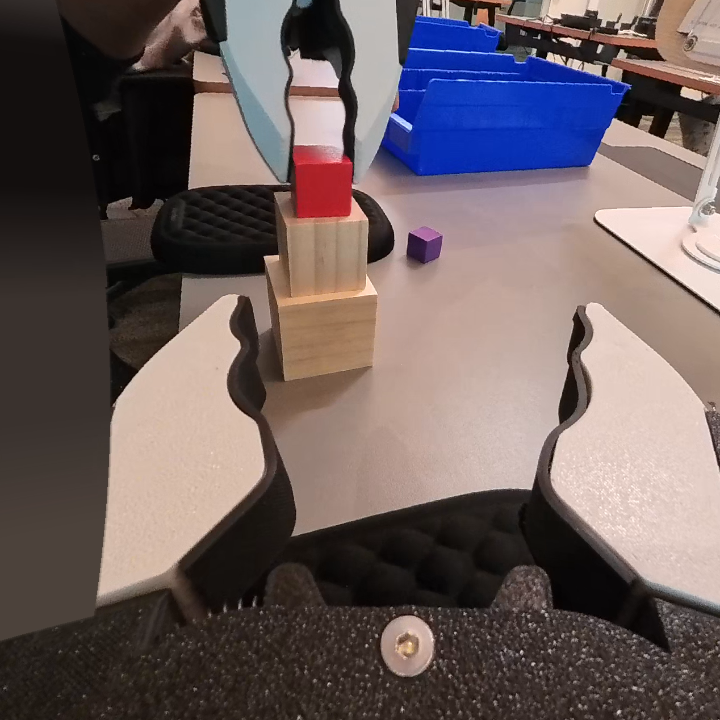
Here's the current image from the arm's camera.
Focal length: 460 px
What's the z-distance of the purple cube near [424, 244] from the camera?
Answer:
~350 mm.
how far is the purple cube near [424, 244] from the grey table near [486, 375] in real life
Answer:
~133 mm.
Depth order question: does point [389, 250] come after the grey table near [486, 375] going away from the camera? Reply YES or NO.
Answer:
YES.
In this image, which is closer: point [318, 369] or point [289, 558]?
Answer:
Point [289, 558].
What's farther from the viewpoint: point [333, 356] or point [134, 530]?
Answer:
Point [333, 356].
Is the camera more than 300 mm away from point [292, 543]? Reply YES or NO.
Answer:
NO.
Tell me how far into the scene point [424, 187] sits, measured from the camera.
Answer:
~488 mm.
